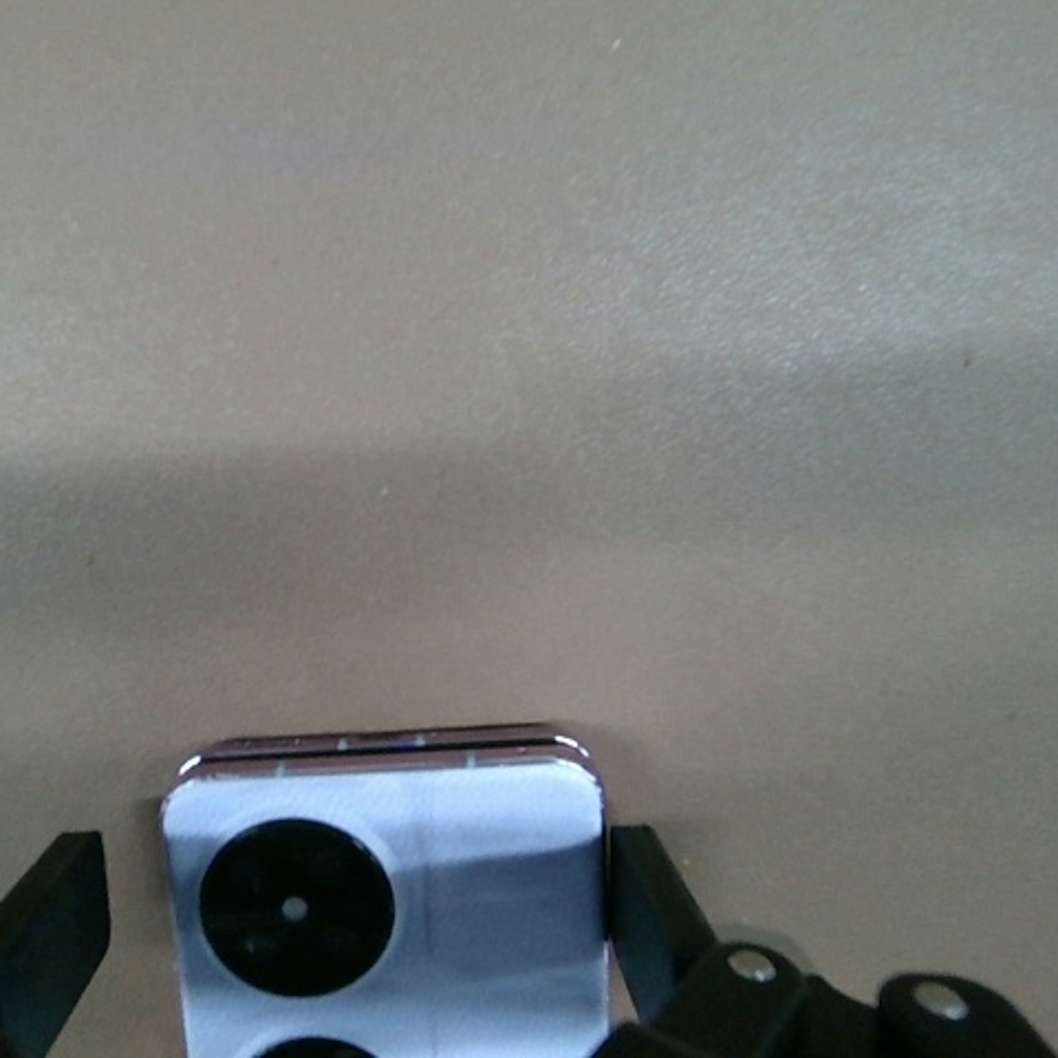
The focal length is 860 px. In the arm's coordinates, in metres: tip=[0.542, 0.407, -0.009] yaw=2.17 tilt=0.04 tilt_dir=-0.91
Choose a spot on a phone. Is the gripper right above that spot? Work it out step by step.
Phone: pixel (389, 893)
Spot straight below the gripper: (359, 842)
Gap right in the picture: about 0.007 m
Gap up in the picture: about 0.004 m
Picture right, in the arm's axes = (cos(yaw), sin(yaw)) = (cos(2.17), sin(2.17)) = (-0.564, 0.826)
Picture up, in the arm's axes = (-sin(yaw), cos(yaw)) = (-0.826, -0.564)
Move = gap right * picture right + gap up * picture up = 0.007 * (-0.564, 0.826) + 0.004 * (-0.826, -0.564) = (-0.007, 0.004) m
Goal = tip + move = (0.542, 0.407) + (-0.007, 0.004) = (0.535, 0.411) m
Length of the move = sqrt((-0.007)^2 + 0.004^2) = 0.008 m
Lined up (within 0.02 m)? 0.008 < 0.02, so yes
